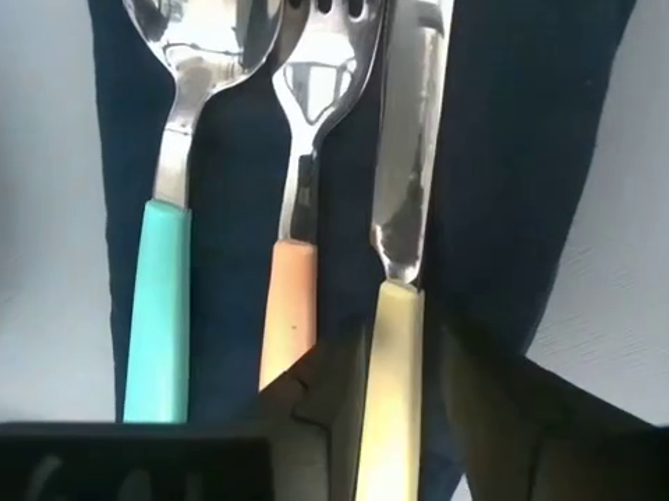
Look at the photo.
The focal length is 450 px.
Comparing pixel (144, 344) and the knife located at (395, 298), the smaller distance from the camera belongs to the knife located at (395, 298).
Comparing pixel (443, 258) and pixel (106, 437), the smaller distance from the camera belongs to pixel (106, 437).
Comparing pixel (502, 475) and the fork located at (298, 209), the smaller distance from the camera belongs to pixel (502, 475).
In the real scene, the knife located at (395, 298) and the fork located at (298, 209) are separated by 30 millimeters, point to point.
